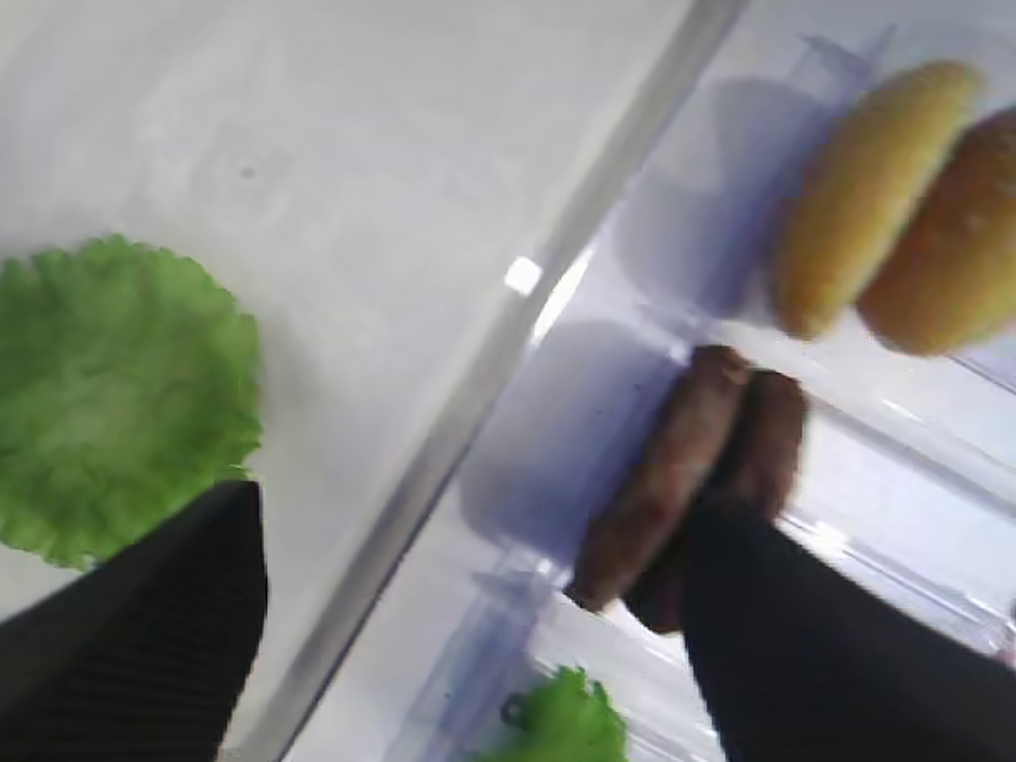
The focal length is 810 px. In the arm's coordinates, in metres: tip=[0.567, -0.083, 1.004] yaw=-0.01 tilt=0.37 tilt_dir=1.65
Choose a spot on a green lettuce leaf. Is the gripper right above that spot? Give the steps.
Green lettuce leaf: at (104, 360)
Where the gripper would land: (497, 421)
Error right in the picture ≈ -0.134 m
Error up in the picture ≈ 0.023 m
Picture right, in the arm's axes = (cos(yaw), sin(yaw)) = (cos(-0.01), sin(-0.01)) = (1.000, -0.010)
Picture up, in the arm's axes = (-sin(yaw), cos(yaw)) = (0.010, 1.000)
Move = error right * picture right + error up * picture up = -0.134 * (1.000, -0.010) + 0.023 * (0.010, 1.000) = (-0.134, 0.024) m
Goal = tip + move = (0.567, -0.083) + (-0.134, 0.024) = (0.433, -0.059) m
Length of the move = sqrt((-0.134)^2 + 0.024^2) = 0.136 m
Lined up (within 0.02 m)? 0.136 >= 0.02, so no
